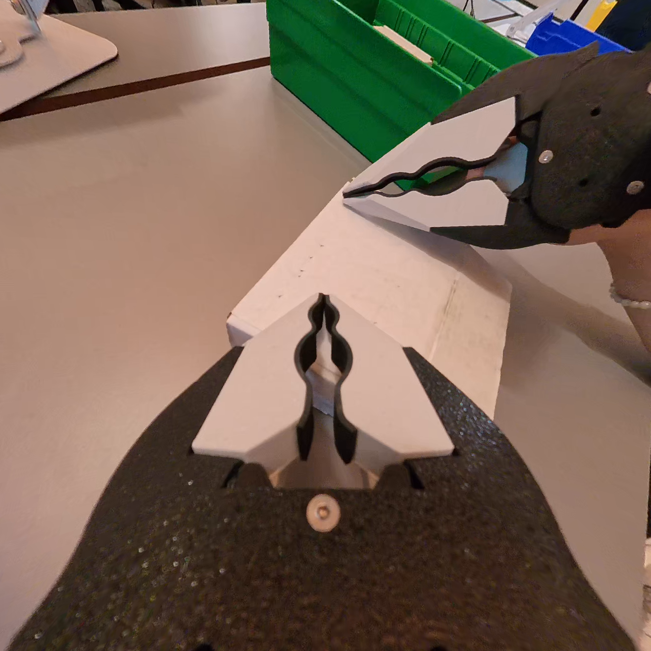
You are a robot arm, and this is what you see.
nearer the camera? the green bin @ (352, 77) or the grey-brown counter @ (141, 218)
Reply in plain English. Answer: Between the green bin @ (352, 77) and the grey-brown counter @ (141, 218), the one that comes first in depth is the grey-brown counter.
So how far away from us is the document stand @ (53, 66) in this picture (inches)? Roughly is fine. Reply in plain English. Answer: From the viewpoint of this photo, the document stand @ (53, 66) is 11 in away.
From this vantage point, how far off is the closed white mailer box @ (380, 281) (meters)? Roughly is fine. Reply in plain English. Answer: In camera coordinates, the closed white mailer box @ (380, 281) has a depth of 0.17 m.
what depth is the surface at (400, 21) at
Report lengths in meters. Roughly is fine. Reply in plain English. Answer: The estimated depth of the surface at (400, 21) from the camera is 0.39 m.
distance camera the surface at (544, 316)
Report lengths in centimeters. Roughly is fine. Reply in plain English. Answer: The surface at (544, 316) sits 27 cm from the camera.
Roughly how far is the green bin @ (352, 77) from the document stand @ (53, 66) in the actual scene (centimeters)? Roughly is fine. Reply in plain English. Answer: Going straight from the green bin @ (352, 77) to the document stand @ (53, 66) covers 30 cm.
